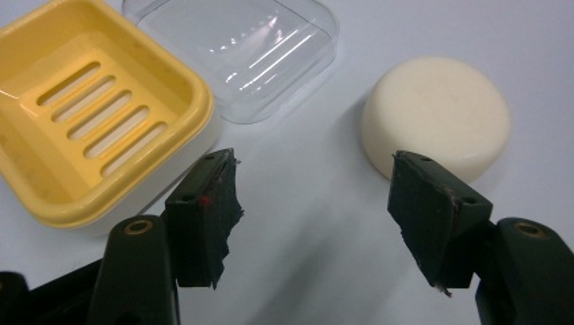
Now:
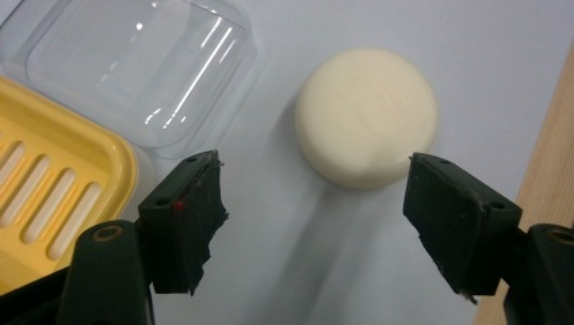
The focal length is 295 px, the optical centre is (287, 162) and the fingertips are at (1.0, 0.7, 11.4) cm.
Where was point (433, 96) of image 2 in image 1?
[506, 106]
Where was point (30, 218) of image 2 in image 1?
[97, 139]
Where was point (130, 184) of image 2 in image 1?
[193, 131]
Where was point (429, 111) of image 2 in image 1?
[502, 117]
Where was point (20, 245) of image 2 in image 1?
[81, 158]
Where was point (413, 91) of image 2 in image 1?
[489, 99]
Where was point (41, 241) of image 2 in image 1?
[99, 160]
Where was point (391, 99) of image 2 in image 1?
[467, 101]
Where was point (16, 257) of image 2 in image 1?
[75, 167]
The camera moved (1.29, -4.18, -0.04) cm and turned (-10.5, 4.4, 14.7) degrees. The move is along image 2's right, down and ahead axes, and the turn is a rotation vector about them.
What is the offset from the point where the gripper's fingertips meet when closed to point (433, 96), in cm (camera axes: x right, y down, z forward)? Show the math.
Match in image 1: (506, 106)
Lens distortion: small
With the camera's turn undone = (506, 106) rotated by (10.5, -4.4, -14.7) degrees = (458, -1)
Shift in y = -1 − 96 = -97 px
Pixels from centre = -1 − 162 = -163 px
Depth = (focal length × move down − pixels from centre × move ahead) ÷ shift = (295 × (-4.18) − (-163) × (-0.04)) ÷ (-97) = (-1233.1 − 6.52) ÷ (-97) = -1239.62 ÷ (-97) = 12.8 cm
Right of the camera = (x − centre x) × depth ÷ focal length = (433 − 287) × 12.8 ÷ 295 = 6.3 cm
Down from the camera = (y − centre y) × depth ÷ focal length = (96 − 162) × 12.8 ÷ 295 = -2.9 cm
Offset = (right, down, depth) − fingertips = (6.3, -2.9, 12.8) − (1.0, 0.7, 11.4) = (5.3, -3.6, 1.4) cm
Would closing now pinch that exact spot? no
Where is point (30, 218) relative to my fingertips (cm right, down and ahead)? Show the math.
Match in image 1: (97, 139)
Lens distortion: small
With the camera's turn undone = (97, 139) rotated by (10.5, -4.4, -14.7) degrees = (53, 137)
Shift in y = 137 − 218 = -81 px
Pixels from centre = 137 − 162 = -25 px
Depth = (focal length × move down − pixels from centre × move ahead) ÷ shift = (295 × (-4.18) − (-25) × (-0.04)) ÷ (-81) = (-1233.1 − 1) ÷ (-81) = -1234.1 ÷ (-81) = 15.2 cm
Right of the camera ≈ -13.4 cm
Down from the camera ≈ 2.9 cm
Offset = (right, down, depth) − fingertips = (-13.4, 2.9, 15.2) − (1.0, 0.7, 11.4) = (-14.4, 2.2, 3.8) cm
Would closing now pinch that exact spot? no
